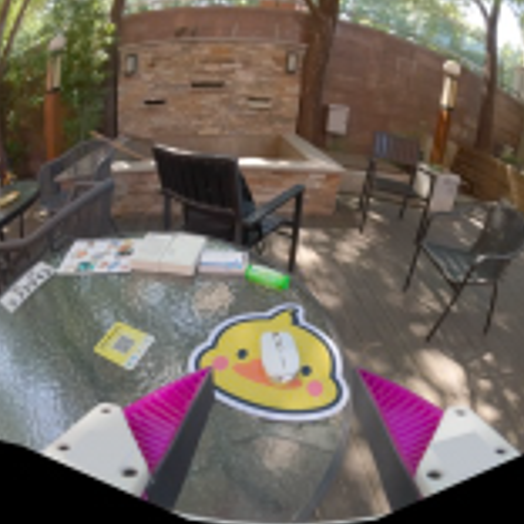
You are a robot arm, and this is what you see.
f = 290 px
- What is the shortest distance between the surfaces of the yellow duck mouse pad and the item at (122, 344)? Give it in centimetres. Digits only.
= 7.7
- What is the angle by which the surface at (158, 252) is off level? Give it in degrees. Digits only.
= 2
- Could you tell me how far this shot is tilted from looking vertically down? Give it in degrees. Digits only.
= 56
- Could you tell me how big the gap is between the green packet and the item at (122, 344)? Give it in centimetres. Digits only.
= 23.5
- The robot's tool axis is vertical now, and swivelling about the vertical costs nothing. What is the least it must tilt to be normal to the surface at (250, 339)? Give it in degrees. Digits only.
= 3
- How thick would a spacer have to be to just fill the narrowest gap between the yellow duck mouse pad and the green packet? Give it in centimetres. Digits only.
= 5.9
